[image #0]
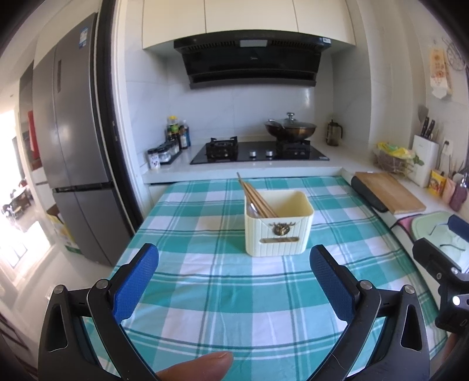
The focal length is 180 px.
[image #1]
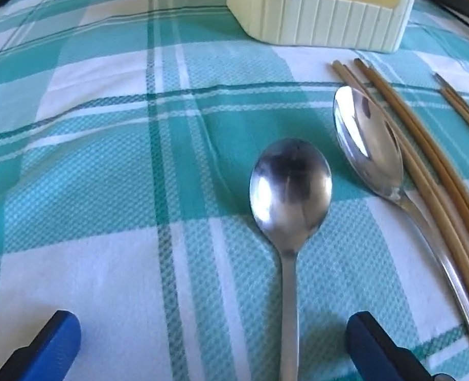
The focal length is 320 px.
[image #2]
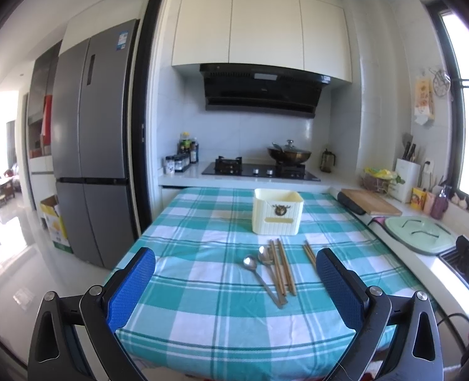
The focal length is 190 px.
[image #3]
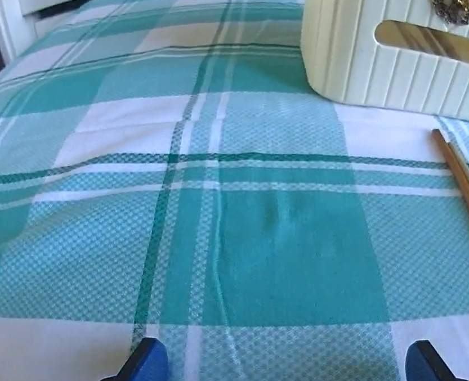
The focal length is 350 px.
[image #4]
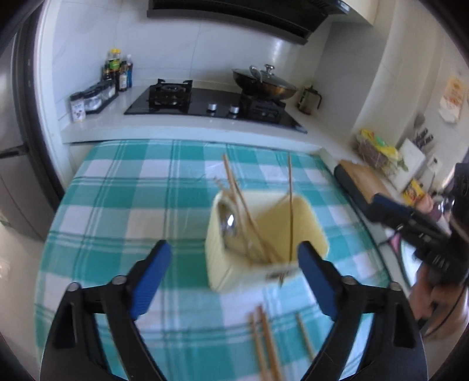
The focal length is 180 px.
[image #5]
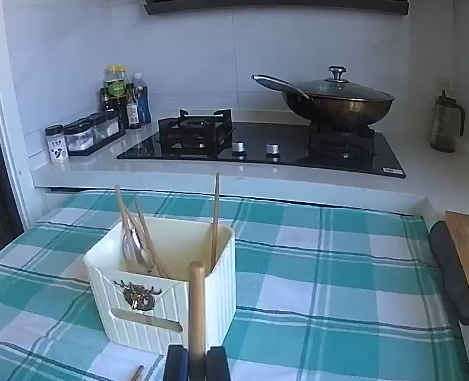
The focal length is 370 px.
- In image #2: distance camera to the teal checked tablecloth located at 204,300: 36 cm
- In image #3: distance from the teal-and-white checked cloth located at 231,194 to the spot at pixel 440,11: 17 cm
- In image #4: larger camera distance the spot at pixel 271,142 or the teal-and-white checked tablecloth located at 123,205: the spot at pixel 271,142
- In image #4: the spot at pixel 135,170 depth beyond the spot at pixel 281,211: 11 cm
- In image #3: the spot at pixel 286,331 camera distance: 12 cm
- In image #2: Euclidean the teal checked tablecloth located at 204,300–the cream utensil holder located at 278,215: 36 cm
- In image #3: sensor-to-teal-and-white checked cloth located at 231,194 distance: 17 cm
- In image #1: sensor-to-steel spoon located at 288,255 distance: 12 cm
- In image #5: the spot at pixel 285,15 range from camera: 118 cm
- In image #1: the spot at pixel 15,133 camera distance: 17 cm
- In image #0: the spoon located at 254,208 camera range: 47 cm
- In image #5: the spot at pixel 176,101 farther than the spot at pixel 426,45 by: 31 cm
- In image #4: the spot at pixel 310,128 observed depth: 79 cm
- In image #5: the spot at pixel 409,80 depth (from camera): 115 cm
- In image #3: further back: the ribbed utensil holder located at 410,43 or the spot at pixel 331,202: the ribbed utensil holder located at 410,43
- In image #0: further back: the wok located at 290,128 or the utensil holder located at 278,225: the wok
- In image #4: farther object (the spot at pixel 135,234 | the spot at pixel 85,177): the spot at pixel 85,177
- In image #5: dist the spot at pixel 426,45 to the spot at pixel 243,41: 65 cm
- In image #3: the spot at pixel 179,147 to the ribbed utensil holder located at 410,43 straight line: 16 cm
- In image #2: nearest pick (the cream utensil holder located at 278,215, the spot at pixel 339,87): the cream utensil holder located at 278,215
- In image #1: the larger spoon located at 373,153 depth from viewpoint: 15 cm
